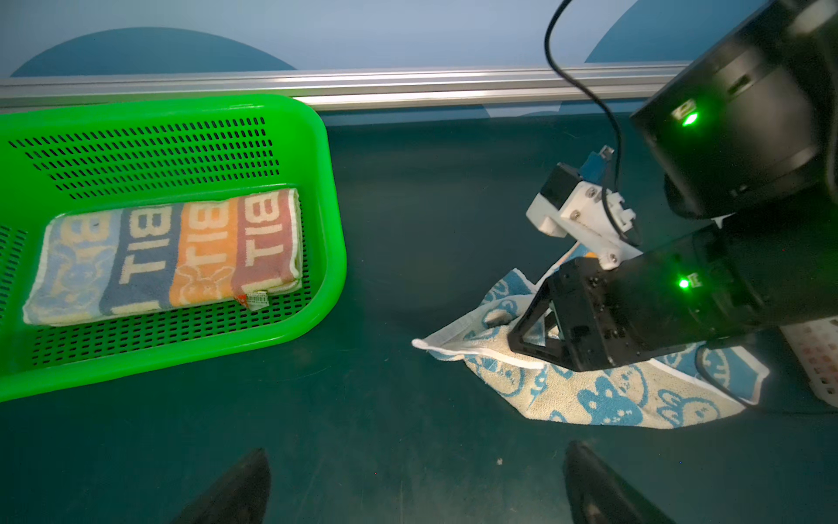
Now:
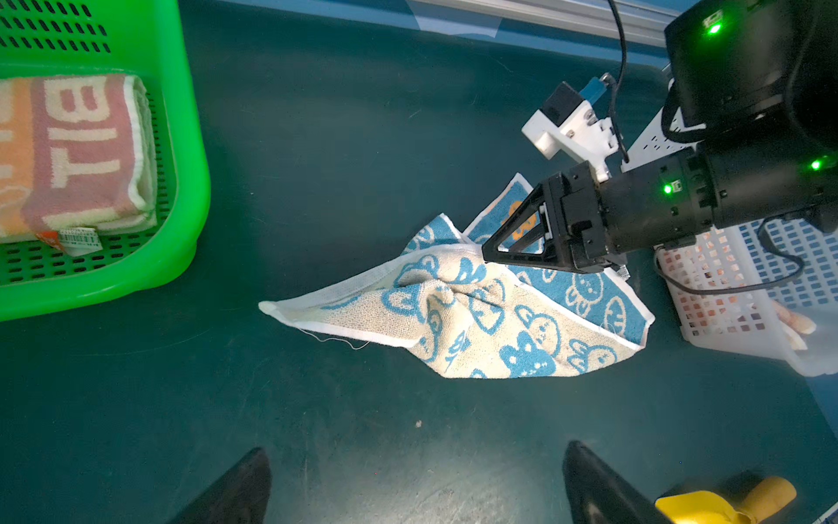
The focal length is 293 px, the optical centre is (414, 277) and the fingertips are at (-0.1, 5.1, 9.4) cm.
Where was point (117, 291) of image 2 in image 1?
[288, 337]
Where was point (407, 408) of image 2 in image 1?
[488, 445]
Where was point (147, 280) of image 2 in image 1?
[306, 328]
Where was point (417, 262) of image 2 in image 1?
[499, 305]
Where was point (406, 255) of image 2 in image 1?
[485, 305]
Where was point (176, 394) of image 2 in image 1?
[308, 414]
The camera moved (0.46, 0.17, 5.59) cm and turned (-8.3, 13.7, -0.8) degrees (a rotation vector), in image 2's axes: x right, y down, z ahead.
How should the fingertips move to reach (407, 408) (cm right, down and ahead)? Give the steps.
In image 1: (488, 445)
Lens distortion: small, but non-square pixels can throw off triangulation
Depth by eye ~ 26.9 cm
Right of the camera ~ -0.6 cm
Down from the camera ~ 11.2 cm
Offset = (right, down, depth) - fingertips = (-0.6, 11.2, 26.9) - (-0.1, 5.1, 9.4) = (-0.5, 6.1, 17.5) cm
If I closed now, would that point be between the fingertips? no
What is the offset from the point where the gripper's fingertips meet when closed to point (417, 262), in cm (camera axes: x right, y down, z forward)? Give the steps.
In image 1: (499, 305)
Lens distortion: small
Corrected for the turn = (499, 305) rotated by (8.3, -13.7, 0.8) degrees = (426, 263)
Disparity in x = 426 - 417 = 9 px, too small to triangulate
Depth by eye ~ 27.8 cm
Right of the camera = (x - centre x) * depth / focal length = (417 - 414) * 27.8 / 293 = 0.3 cm
Down from the camera = (y - centre y) * depth / focal length = (262 - 277) * 27.8 / 293 = -1.4 cm
Offset = (right, down, depth) - fingertips = (0.3, -1.4, 27.8) - (-0.1, 5.1, 9.4) = (0.4, -6.5, 18.4) cm
If I closed now, would that point be between the fingertips? no
